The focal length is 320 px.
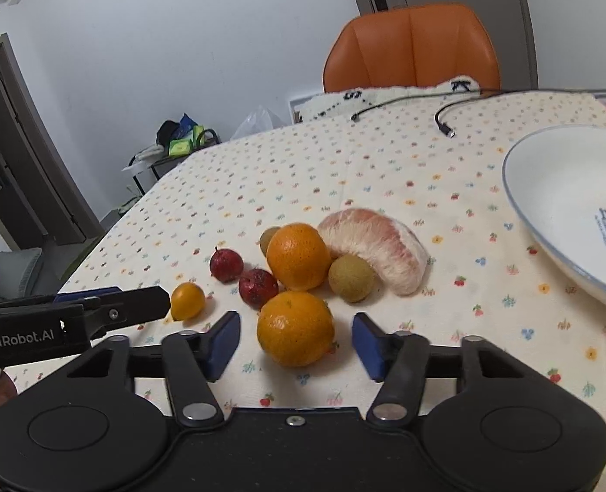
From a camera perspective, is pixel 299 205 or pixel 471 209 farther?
pixel 299 205

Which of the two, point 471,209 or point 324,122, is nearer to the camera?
point 471,209

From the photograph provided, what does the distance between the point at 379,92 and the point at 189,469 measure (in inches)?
32.08

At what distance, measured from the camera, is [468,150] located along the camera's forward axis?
28.1cm

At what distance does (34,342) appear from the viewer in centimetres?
8.9

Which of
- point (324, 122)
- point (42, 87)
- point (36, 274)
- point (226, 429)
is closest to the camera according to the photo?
point (226, 429)

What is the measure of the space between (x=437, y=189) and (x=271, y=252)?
5.85 inches

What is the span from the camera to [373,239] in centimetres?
20.0

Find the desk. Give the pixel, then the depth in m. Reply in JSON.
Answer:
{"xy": [330, 163], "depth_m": 0.345}

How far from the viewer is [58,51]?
5.194 ft

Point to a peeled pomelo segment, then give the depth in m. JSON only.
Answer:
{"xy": [378, 247], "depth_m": 0.195}

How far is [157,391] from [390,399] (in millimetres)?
161

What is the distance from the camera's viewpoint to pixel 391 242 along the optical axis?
0.631 feet

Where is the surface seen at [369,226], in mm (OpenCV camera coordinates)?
(43, -12, 207)

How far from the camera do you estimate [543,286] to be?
0.147 metres

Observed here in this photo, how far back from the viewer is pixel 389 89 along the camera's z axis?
70.5 cm

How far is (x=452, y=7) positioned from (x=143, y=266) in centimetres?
86.2

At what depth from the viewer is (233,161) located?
456mm

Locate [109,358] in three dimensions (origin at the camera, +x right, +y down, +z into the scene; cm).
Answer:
(-5.5, 3.2, 7.6)
